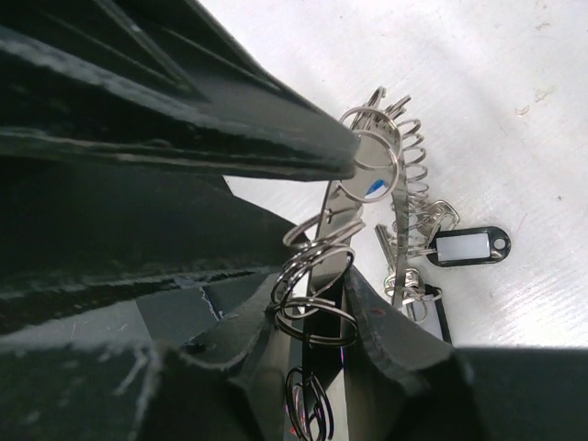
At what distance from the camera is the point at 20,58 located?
0.07 m

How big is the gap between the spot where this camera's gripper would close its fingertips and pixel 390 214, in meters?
0.12

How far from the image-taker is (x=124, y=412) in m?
0.03

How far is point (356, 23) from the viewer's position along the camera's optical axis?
277mm

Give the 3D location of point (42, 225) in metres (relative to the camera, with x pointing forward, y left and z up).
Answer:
(0.091, 0.055, -0.001)

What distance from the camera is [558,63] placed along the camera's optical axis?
21.9 cm

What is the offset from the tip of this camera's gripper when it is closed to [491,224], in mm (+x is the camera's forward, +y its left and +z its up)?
(78, -108, 17)

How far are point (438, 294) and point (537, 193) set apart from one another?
8.1 cm

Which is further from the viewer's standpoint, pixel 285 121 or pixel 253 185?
pixel 253 185

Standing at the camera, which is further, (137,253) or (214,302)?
(214,302)

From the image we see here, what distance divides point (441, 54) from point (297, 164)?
0.21m

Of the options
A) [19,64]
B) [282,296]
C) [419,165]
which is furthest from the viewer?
[419,165]

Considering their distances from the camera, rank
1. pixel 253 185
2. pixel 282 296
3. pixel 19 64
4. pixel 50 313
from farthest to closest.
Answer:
pixel 253 185 > pixel 282 296 > pixel 50 313 > pixel 19 64

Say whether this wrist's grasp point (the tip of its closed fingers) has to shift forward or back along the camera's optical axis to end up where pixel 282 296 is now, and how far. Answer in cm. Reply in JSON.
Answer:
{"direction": "back", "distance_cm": 4.1}

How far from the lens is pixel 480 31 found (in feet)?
0.79

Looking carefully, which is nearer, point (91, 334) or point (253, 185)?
point (253, 185)

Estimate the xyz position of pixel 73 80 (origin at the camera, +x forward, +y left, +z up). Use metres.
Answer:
(0.070, 0.037, 0.024)

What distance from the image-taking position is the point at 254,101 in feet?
0.31

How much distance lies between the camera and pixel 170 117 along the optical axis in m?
0.08

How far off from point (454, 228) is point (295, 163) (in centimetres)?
17.7

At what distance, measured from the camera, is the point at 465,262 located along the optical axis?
8.89 inches

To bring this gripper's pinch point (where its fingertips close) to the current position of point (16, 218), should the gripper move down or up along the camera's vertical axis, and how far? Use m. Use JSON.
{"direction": "up", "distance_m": 0.020}

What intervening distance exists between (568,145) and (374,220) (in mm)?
119

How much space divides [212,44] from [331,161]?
41mm

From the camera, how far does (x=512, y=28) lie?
0.760 feet

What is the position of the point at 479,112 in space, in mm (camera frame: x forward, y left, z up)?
(236, -114, 66)

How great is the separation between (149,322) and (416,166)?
0.25m
